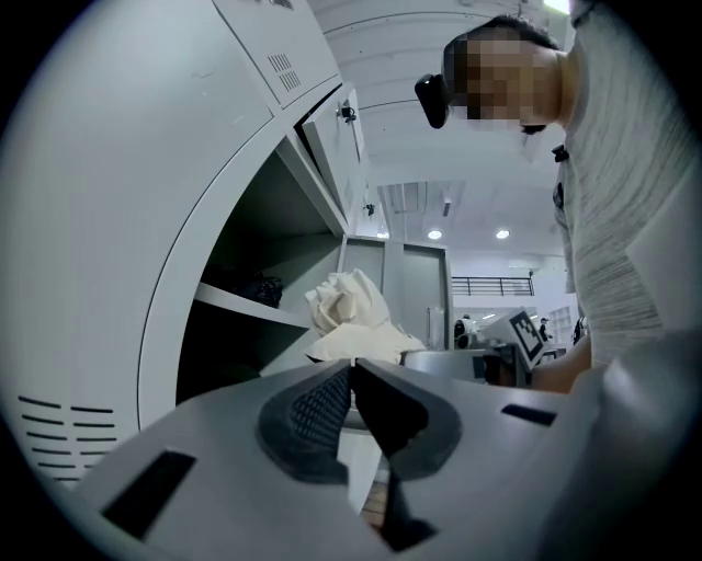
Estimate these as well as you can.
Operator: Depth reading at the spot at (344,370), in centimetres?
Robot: Roughly 9.5 cm.
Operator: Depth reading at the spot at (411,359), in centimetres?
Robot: Roughly 12.1 cm.
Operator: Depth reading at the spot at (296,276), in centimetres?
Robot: Roughly 42.0 cm.
